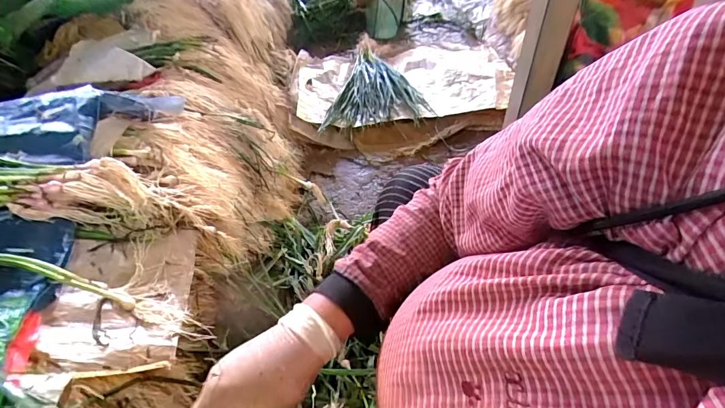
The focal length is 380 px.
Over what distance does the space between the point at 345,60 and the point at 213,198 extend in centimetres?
107.5

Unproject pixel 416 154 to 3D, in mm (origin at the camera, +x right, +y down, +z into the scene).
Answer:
(177, -164, 1260)

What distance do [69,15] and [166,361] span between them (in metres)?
0.940

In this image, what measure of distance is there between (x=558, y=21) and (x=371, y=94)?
645 millimetres

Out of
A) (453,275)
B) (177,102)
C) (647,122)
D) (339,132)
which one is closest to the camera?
(647,122)

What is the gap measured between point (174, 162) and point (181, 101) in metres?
0.193

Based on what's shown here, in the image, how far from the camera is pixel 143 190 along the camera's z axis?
0.587 m

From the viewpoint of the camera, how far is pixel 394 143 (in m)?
1.298

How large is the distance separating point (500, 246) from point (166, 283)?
45.0cm

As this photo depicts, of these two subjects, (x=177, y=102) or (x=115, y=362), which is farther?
(x=177, y=102)

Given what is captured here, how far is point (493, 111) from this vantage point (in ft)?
4.355

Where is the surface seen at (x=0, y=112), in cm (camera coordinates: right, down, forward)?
(-64.2, -16.2, 68.1)

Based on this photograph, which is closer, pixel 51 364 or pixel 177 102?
pixel 51 364

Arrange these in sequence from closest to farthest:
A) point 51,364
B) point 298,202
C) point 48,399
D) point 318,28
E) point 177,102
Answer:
point 48,399
point 51,364
point 177,102
point 298,202
point 318,28

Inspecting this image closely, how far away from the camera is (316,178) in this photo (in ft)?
4.037

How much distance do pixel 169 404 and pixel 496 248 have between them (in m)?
0.417

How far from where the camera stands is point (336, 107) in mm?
1379

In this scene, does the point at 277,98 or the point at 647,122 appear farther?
the point at 277,98

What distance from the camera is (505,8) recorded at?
1.670 meters

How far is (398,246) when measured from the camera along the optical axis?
15.02 inches

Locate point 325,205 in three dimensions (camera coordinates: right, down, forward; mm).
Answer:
(-109, 3, 1131)

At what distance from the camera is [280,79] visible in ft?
4.538

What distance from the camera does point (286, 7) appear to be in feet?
5.092
